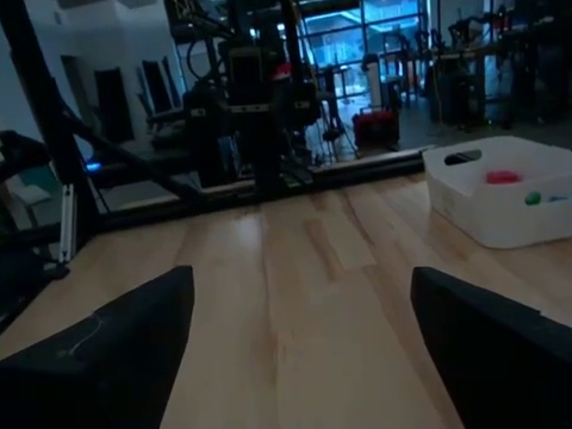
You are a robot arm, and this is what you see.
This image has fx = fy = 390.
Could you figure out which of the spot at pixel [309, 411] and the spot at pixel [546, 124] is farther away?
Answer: the spot at pixel [546, 124]
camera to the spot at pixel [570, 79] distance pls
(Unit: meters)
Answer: ~3.89 m
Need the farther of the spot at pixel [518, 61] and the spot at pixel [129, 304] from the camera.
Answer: the spot at pixel [518, 61]
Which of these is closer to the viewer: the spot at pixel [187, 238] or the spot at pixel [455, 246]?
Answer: the spot at pixel [455, 246]
